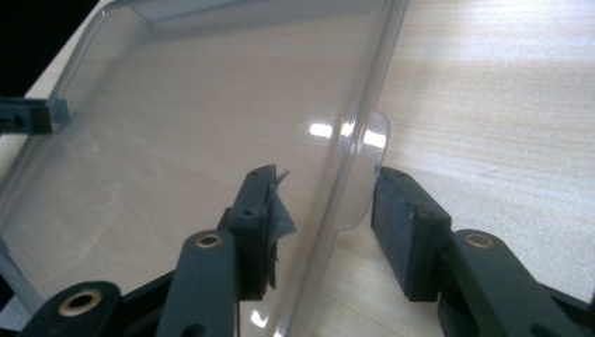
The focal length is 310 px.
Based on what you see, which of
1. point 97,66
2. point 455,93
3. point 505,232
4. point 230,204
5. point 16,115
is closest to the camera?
point 505,232

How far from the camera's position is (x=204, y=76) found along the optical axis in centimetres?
22.0

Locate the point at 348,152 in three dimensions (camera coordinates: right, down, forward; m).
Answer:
(0.021, -0.006, 0.122)

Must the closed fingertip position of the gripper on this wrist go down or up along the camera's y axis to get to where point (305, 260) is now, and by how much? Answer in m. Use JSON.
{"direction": "down", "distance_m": 0.026}

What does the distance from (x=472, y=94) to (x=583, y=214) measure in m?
0.056

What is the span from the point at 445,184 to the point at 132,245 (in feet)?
0.556

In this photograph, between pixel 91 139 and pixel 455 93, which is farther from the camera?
pixel 91 139

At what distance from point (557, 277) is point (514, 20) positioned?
4.11 inches

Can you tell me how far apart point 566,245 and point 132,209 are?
211 millimetres

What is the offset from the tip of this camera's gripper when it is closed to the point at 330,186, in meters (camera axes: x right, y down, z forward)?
(0.004, 0.000, 0.004)

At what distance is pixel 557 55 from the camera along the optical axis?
11.5 centimetres

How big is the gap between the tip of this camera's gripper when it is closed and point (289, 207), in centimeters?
2.0

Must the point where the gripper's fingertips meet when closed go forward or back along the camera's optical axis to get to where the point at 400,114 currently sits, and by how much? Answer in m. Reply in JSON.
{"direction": "forward", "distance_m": 0.022}

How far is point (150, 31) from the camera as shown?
0.292 meters

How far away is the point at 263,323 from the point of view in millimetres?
100

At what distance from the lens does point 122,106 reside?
0.253m

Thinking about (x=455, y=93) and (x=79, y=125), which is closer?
(x=455, y=93)

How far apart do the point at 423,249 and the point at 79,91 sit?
360 millimetres

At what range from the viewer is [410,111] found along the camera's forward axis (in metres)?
0.133

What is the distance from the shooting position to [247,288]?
2.92 inches

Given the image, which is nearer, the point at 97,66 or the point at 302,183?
the point at 302,183

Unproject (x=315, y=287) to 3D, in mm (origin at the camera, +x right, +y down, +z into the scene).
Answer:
(6, 41, 105)

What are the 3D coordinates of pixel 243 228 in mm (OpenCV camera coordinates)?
(-12, 14, 69)

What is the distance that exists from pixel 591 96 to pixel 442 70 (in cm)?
5.1

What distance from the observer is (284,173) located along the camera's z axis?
0.444ft

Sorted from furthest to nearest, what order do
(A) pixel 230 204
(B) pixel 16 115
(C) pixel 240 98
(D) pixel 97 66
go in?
(D) pixel 97 66 → (B) pixel 16 115 → (C) pixel 240 98 → (A) pixel 230 204

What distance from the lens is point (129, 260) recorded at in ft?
0.570
